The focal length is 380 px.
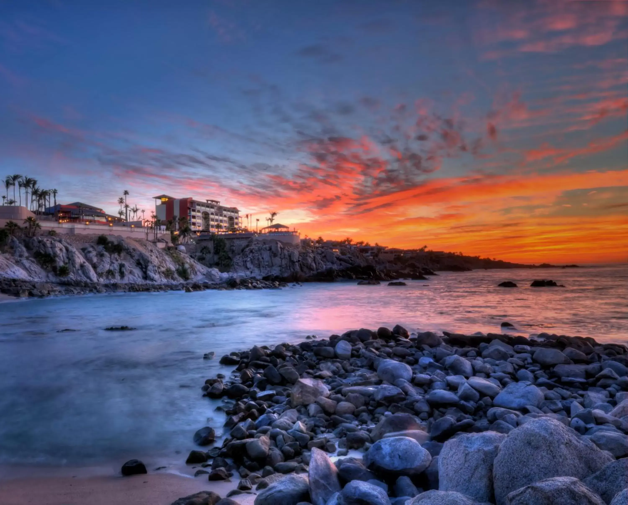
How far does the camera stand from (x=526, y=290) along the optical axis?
54062 millimetres

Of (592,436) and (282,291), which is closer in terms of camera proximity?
(592,436)

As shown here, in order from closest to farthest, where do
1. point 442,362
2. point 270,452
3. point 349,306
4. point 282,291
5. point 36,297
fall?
point 270,452 < point 442,362 < point 349,306 < point 36,297 < point 282,291

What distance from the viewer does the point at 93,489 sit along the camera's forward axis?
4859 mm

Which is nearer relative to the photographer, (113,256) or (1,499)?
(1,499)

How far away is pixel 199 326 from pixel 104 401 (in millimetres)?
13023

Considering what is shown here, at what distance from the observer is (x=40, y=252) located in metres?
50.1

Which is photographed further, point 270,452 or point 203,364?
point 203,364

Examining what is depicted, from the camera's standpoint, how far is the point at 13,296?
3850 centimetres

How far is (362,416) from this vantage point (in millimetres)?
6785

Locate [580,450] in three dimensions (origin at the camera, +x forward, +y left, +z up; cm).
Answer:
(321, -225, -167)

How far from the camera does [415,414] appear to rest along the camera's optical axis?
686 centimetres

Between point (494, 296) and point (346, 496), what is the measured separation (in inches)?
1767

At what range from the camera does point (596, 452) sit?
327cm

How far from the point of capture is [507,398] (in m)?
7.05

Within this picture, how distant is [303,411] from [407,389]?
7.35 ft

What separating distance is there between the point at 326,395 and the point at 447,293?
4307cm

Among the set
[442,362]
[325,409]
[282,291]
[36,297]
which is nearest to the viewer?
[325,409]

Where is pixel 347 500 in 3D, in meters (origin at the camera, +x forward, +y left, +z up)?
(3.44, -0.30, -2.25)

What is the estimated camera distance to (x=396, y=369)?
8.84m

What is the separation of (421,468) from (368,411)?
2.97 m

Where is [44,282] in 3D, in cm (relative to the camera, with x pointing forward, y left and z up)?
(4478, 3171, -356)

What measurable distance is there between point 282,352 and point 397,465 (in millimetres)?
7839
